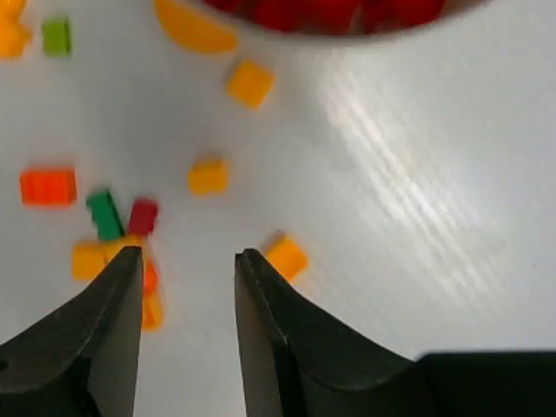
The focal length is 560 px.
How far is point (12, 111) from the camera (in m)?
0.26
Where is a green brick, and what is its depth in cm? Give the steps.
Location: (56, 29)
Edges: (56, 17), (56, 56)
Size in pixels = 56 - 17 = 39 px
Physical size ≈ 1.7 cm
Depth = focal length × physical size / size in pixels = 560 × 1.7 / 39 = 24.4 cm
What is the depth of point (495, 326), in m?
0.25
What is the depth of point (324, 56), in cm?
23.4
